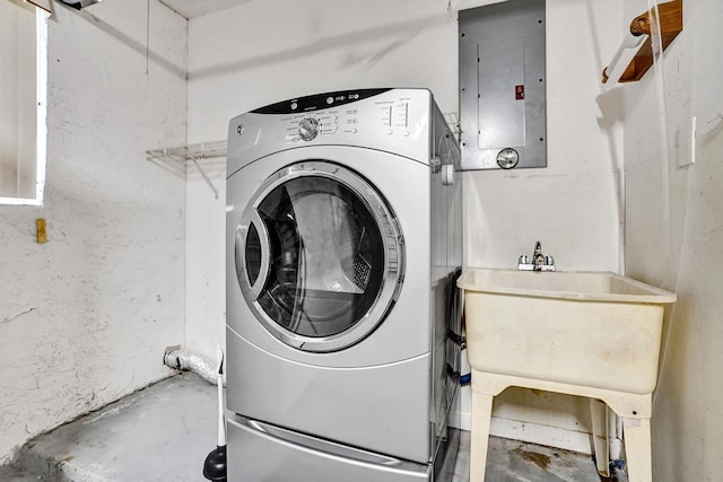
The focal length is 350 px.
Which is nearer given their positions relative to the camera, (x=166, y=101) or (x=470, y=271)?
(x=470, y=271)

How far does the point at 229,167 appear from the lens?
124 cm

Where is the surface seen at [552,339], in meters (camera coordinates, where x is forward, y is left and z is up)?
(1.04, -0.57, -0.29)

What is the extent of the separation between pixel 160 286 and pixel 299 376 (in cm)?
152

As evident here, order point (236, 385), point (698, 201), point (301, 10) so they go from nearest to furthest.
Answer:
point (698, 201) → point (236, 385) → point (301, 10)

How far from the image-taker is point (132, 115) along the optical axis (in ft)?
6.62

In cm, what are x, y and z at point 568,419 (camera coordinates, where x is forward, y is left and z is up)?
(156, -93, -80)

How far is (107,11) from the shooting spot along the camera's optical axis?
6.15ft

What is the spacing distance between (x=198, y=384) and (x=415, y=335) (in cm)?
178

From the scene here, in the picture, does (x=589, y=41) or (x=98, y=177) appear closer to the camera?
(x=589, y=41)

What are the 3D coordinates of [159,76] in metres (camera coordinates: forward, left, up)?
(2.18, 1.27, 1.04)

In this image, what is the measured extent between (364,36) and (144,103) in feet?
4.49

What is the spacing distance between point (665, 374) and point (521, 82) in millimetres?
1276

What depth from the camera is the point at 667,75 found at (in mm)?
1102

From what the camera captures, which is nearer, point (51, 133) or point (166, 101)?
point (51, 133)

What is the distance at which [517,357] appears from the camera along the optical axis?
1.08 metres

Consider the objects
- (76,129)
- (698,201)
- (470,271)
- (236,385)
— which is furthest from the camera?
(76,129)

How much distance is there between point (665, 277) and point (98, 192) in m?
2.52

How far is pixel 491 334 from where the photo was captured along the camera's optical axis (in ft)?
3.59

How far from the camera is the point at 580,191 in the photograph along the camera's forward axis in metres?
1.53

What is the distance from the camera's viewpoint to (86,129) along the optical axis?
1793mm

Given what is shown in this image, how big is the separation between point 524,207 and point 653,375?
2.75 ft

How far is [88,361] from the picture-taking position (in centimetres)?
180
